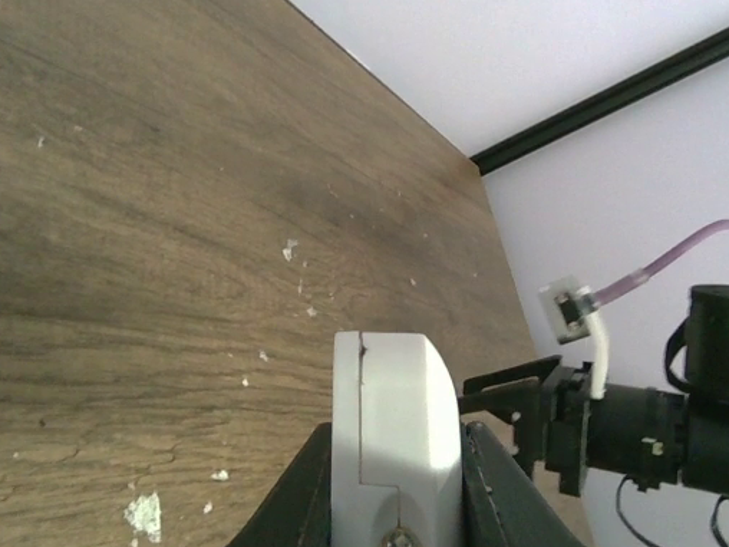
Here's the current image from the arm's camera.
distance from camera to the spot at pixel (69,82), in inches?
11.5

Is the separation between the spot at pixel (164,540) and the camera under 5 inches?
nope

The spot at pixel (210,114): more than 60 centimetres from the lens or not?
nope

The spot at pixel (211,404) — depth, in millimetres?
292

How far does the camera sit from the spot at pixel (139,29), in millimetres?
353

